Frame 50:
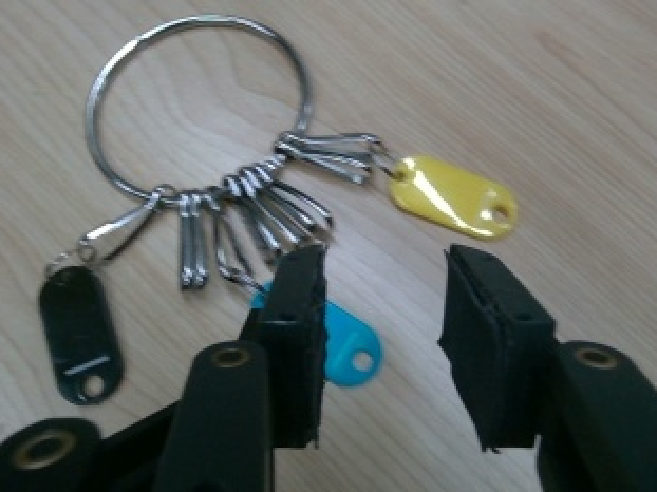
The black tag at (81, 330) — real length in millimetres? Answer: 46 mm.
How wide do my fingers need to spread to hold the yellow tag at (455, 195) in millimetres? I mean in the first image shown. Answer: 22 mm.
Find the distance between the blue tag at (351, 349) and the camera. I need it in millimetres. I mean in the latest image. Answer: 152 mm.
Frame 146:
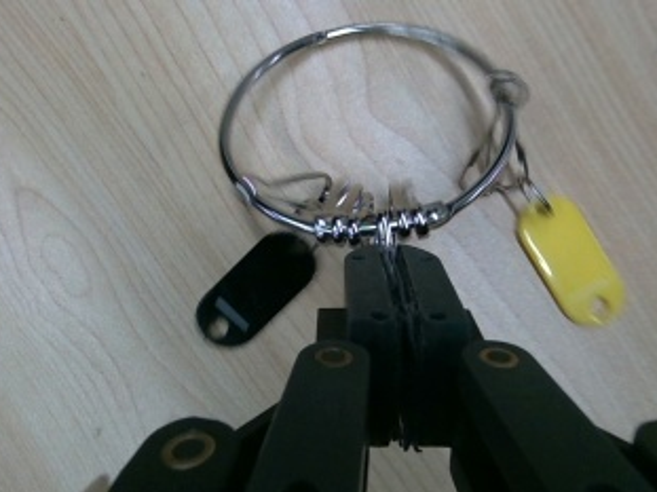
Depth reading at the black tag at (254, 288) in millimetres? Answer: 157 mm.
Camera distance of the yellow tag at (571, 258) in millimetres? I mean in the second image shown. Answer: 155 mm.
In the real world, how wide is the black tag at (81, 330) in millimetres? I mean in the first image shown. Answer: 22 mm.
